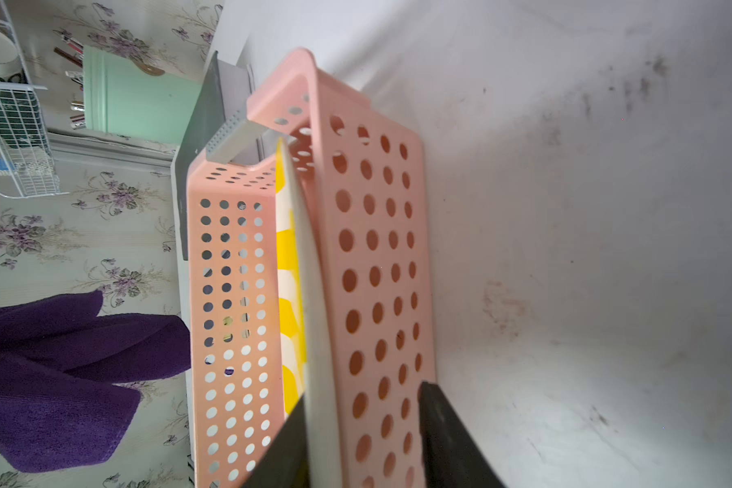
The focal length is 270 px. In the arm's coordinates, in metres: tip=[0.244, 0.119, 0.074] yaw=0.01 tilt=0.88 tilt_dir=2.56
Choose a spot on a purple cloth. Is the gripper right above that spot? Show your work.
Purple cloth: at (52, 353)
Going straight down, the gripper lands at: (468, 342)
Gap right in the picture ≈ -0.315 m
Gap up in the picture ≈ -0.049 m
Picture right, in the arm's axes = (cos(yaw), sin(yaw)) = (cos(0.01), sin(0.01)) = (1.000, 0.010)
Picture up, in the arm's axes = (-sin(yaw), cos(yaw)) = (-0.010, 1.000)
Move = gap right × picture right + gap up × picture up = -0.315 × (1.000, 0.010) + (-0.049) × (-0.010, 1.000) = (-0.315, -0.052) m
Target = tip + move = (0.244, 0.119) + (-0.315, -0.052) = (-0.071, 0.067) m
Length of the move = √((-0.315)² + (-0.052)²) = 0.319 m
Lined up (within 0.02 m)? 0.319 ≥ 0.02, so no
